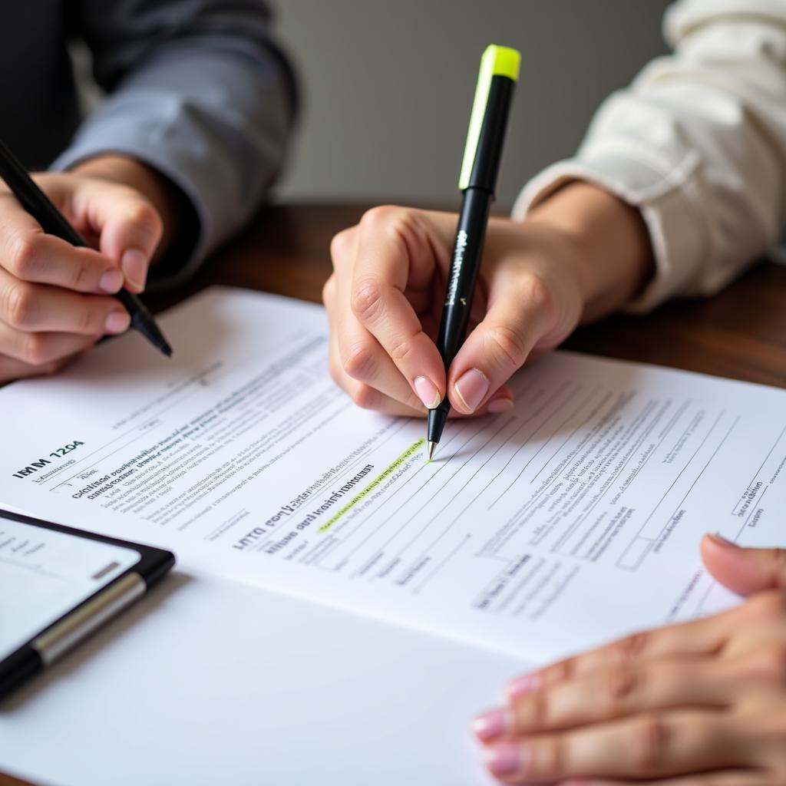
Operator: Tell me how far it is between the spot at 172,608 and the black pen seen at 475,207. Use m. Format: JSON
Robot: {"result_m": 0.172}
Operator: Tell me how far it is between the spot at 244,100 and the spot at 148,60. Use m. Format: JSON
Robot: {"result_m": 0.081}
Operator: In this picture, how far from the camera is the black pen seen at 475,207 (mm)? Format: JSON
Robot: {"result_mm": 432}
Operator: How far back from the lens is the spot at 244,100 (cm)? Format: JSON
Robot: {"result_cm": 59.4}
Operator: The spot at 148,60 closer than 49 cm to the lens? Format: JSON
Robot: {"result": false}
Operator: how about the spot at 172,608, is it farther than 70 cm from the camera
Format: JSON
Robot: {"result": false}
